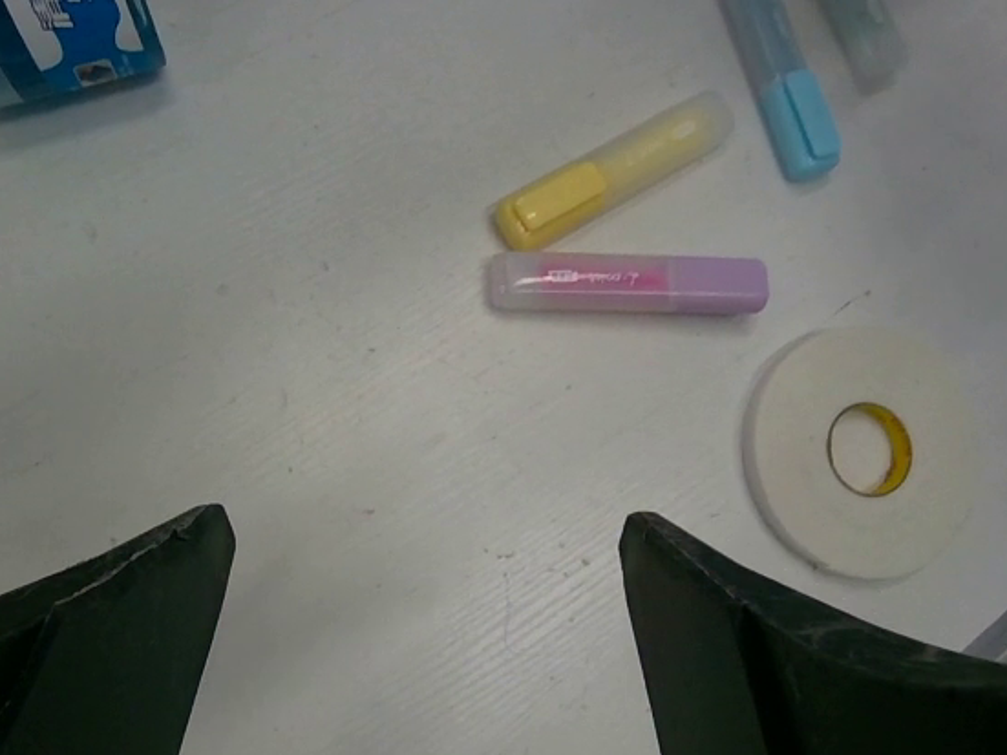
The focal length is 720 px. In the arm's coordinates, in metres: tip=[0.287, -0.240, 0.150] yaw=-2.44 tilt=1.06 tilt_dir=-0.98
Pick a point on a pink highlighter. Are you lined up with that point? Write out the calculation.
Pink highlighter: at (627, 284)
Where the gripper would land if lowered straight down: (372, 543)
Error right in the picture ≈ 0.100 m
Error up in the picture ≈ 0.104 m
Picture right, in the arm's axes = (cos(yaw), sin(yaw)) = (cos(-2.44), sin(-2.44)) = (-0.764, -0.645)
Picture up, in the arm's axes = (-sin(yaw), cos(yaw)) = (0.645, -0.764)
Move = error right × picture right + error up × picture up = 0.100 × (-0.764, -0.645) + 0.104 × (0.645, -0.764) = (-0.009, -0.144) m
Goal = tip + move = (0.287, -0.240) + (-0.009, -0.144) = (0.278, -0.384) m
Length of the move = √((-0.009)² + (-0.144)²) = 0.144 m
Lined up (within 0.02 m)? 0.144 ≥ 0.02, so no
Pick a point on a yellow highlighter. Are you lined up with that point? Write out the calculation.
Yellow highlighter: at (613, 172)
Where the gripper would land if lowered straight down: (372, 543)
Error right in the picture ≈ 0.094 m
Error up in the picture ≈ 0.152 m
Picture right, in the arm's axes = (cos(yaw), sin(yaw)) = (cos(-2.44), sin(-2.44)) = (-0.764, -0.645)
Picture up, in the arm's axes = (-sin(yaw), cos(yaw)) = (0.645, -0.764)
Move = error right × picture right + error up × picture up = 0.094 × (-0.764, -0.645) + 0.152 × (0.645, -0.764) = (0.026, -0.177) m
Goal = tip + move = (0.287, -0.240) + (0.026, -0.177) = (0.313, -0.417) m
Length of the move = √(0.026² + (-0.177)²) = 0.179 m
Lined up (within 0.02 m)? 0.179 ≥ 0.02, so no
